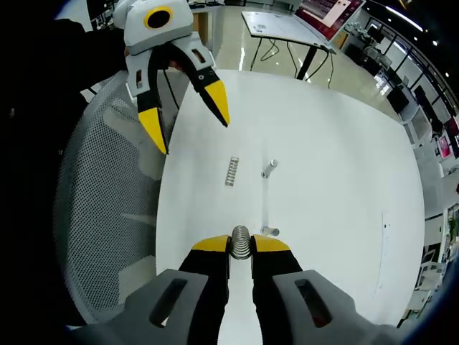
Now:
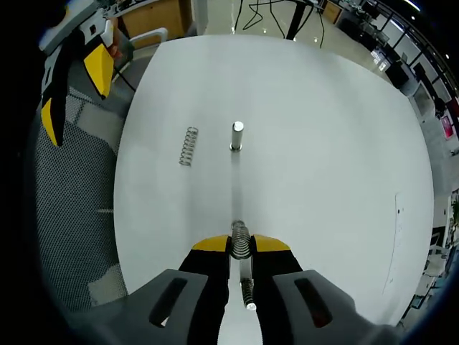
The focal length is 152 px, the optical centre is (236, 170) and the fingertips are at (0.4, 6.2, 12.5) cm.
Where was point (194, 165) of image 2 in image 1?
[235, 186]
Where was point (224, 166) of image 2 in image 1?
[256, 189]
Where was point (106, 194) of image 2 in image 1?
[149, 200]
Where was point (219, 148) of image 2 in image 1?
[253, 174]
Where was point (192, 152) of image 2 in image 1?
[234, 175]
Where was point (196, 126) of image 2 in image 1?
[238, 156]
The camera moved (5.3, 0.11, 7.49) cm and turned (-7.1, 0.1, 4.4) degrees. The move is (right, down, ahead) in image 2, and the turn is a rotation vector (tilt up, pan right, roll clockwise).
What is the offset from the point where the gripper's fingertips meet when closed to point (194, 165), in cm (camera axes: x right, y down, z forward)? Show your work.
Match in image 1: (235, 186)
Lens distortion: small
Without the rotation = (235, 186) rotated by (7.1, -0.1, -4.4) degrees = (235, 167)
Disparity in x = 235 − 194 = 41 px
Pixels from centre = 235 − 236 = -1 px
Depth = (focal length × move right − pixels from centre × move ahead) ÷ disparity = (152 × 5.3 − (-1) × 7.49) ÷ 41 = (805.6 − (-7.49)) ÷ 41 = 813.09 ÷ 41 = 19.8 cm
Right of the camera = (x − centre x) × depth ÷ focal length = (194 − 236) × 19.8 ÷ 152 = -5.5 cm
Down from the camera = (y − centre y) × depth ÷ focal length = (165 − 170) × 19.8 ÷ 152 = -0.7 cm
From the fingertips = (right, down, depth) − fingertips = (-5.5, -0.7, 19.8) − (0.4, 6.2, 12.5) = (-5.9, -6.9, 7.3) cm
Between the fingers? no
